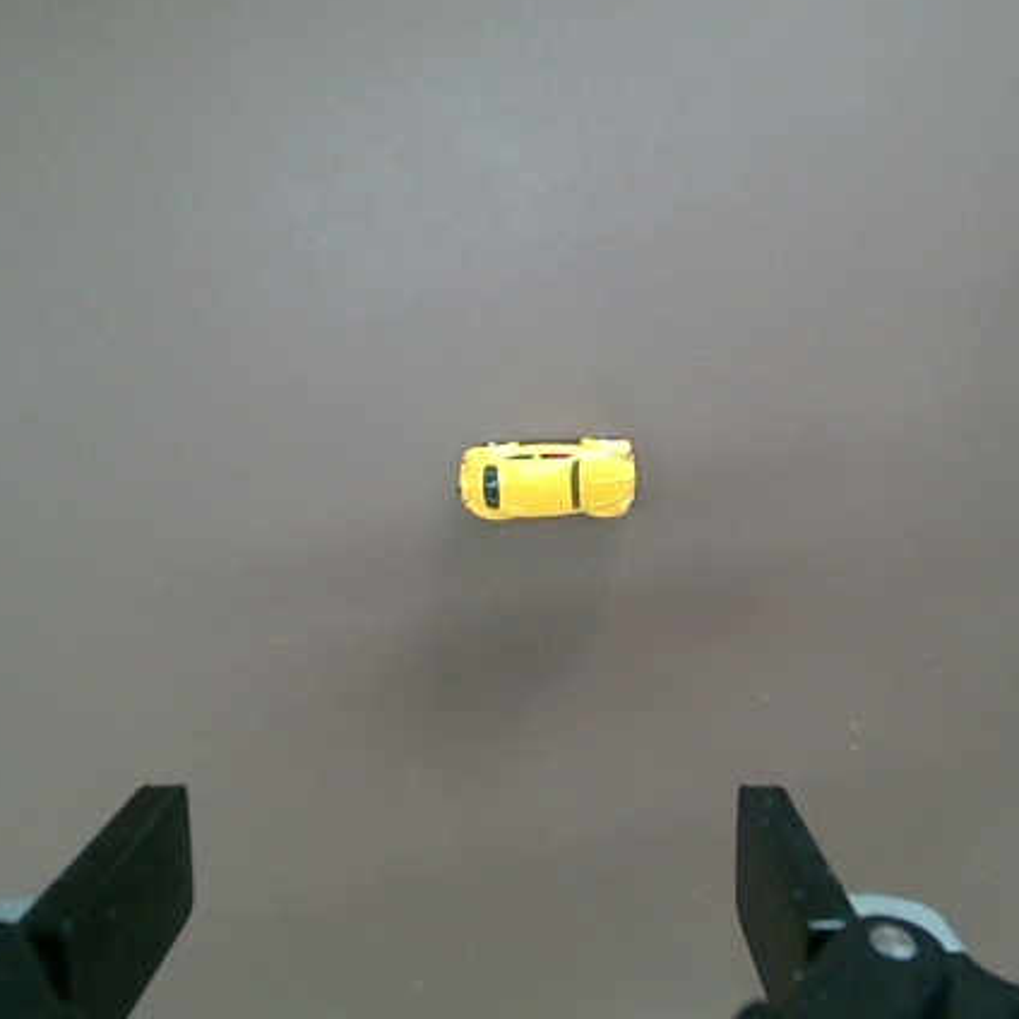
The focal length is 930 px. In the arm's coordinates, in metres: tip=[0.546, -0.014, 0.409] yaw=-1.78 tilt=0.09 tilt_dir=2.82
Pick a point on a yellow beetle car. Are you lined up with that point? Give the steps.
Yellow beetle car: at (510, 479)
Going straight down, the gripper lands at: (516, 431)
Offset right in the picture ≈ -0.002 m
Offset up in the picture ≈ -0.022 m
Picture right, in the arm's axes = (cos(yaw), sin(yaw)) = (cos(-1.78), sin(-1.78)) = (-0.208, -0.978)
Picture up, in the arm's axes = (-sin(yaw), cos(yaw)) = (0.978, -0.208)
Move = offset right * picture right + offset up * picture up = -0.002 * (-0.208, -0.978) + (-0.022) * (0.978, -0.208) = (-0.021, 0.007) m
New position = tip + move = (0.546, -0.014) + (-0.021, 0.007) = (0.525, -0.007) m
Length of the move = sqrt((-0.021)^2 + 0.007^2) = 0.022 m
Lined up (within 0.02 m)? 0.022 >= 0.02, so no
